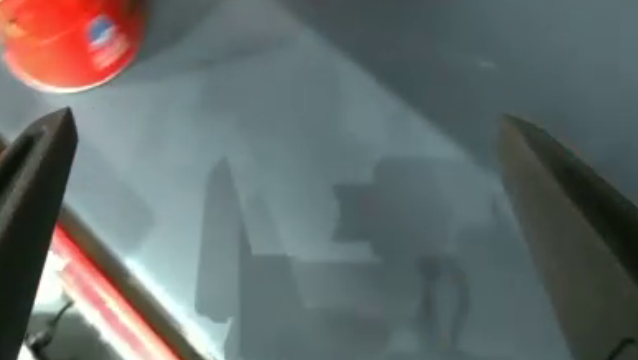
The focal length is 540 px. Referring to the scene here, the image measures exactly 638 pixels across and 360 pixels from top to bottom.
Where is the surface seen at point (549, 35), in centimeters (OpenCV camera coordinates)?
(11.8, -7.5, 29.1)

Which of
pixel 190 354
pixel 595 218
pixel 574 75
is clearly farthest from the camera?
pixel 574 75

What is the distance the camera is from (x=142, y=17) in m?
0.26

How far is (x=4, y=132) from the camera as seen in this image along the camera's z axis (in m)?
0.24

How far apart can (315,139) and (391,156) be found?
0.04 metres

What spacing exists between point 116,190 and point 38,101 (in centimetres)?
6.4

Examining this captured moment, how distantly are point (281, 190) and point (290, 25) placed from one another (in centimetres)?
8.9

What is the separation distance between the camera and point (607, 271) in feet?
0.29

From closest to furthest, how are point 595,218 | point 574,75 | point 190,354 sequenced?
point 595,218 < point 190,354 < point 574,75

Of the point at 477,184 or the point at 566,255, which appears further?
the point at 477,184

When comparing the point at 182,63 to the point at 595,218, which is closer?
the point at 595,218

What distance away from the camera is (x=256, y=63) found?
267 mm

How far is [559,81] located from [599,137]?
1.29 inches

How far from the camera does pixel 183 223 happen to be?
0.24 m

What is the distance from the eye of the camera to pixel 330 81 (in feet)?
0.88

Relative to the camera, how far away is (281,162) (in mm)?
254

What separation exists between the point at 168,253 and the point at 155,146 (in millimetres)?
52

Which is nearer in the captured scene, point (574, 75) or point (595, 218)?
point (595, 218)

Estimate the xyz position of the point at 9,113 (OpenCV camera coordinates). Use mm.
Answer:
(-154, -33, 249)

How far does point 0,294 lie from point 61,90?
20.1 centimetres

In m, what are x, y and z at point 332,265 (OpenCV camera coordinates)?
(0.005, 0.037, 0.243)

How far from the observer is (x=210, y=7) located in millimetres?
273

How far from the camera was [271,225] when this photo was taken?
24.5 cm
